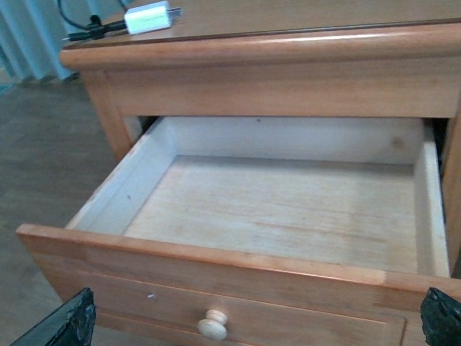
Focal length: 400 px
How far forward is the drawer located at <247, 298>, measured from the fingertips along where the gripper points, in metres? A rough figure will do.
About 0.16 m

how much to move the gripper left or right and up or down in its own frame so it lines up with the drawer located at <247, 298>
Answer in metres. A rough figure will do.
Right 0.01 m / down 0.15 m

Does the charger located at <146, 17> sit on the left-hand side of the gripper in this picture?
Yep

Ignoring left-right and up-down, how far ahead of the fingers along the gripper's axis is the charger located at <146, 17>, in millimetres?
About 417 mm

